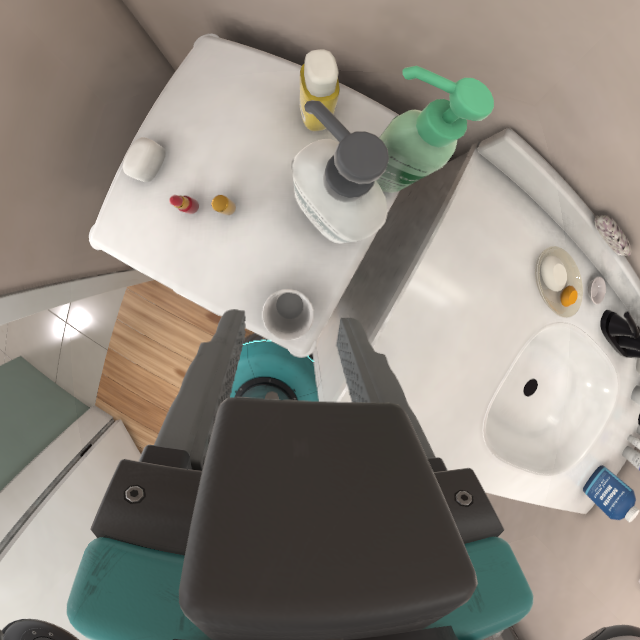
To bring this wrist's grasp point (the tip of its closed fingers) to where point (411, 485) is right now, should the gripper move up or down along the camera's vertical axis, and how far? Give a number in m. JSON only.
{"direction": "down", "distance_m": 0.017}

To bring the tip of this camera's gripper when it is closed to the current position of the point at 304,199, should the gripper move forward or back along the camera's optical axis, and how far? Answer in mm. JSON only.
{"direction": "forward", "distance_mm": 91}

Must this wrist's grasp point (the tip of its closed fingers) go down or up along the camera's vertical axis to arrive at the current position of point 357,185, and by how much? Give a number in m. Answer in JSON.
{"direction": "up", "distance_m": 0.086}

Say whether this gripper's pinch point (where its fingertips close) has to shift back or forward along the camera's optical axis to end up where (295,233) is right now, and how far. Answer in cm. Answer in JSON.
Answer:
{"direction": "forward", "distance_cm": 20.5}

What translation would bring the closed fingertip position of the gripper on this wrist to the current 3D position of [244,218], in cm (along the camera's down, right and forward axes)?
(-12.7, -7.7, 19.7)

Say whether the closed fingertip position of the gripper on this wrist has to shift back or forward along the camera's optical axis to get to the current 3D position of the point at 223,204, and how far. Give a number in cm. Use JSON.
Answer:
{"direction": "forward", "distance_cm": 15.2}

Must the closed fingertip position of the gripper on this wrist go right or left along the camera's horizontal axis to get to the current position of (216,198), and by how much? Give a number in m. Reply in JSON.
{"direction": "left", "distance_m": 0.098}

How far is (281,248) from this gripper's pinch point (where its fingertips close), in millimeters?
229

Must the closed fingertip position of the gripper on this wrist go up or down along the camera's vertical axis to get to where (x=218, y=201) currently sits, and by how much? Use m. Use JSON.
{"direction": "up", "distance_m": 0.133}

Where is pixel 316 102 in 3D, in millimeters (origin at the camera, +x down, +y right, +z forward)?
(-110, -2, 135)

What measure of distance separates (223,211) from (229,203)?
0.01 metres

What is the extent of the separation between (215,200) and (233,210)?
0.120 feet

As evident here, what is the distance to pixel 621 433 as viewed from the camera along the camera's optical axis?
496 mm

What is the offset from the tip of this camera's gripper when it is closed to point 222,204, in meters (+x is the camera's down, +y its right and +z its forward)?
(-0.130, -0.091, 0.152)

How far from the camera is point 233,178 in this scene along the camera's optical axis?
35.3 cm

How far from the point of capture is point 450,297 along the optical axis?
1.284ft

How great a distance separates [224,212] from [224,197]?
19mm

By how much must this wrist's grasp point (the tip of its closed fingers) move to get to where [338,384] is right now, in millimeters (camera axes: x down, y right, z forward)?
(92, 42, 298)

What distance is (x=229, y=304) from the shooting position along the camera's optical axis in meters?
0.39

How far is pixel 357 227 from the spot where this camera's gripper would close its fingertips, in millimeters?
95
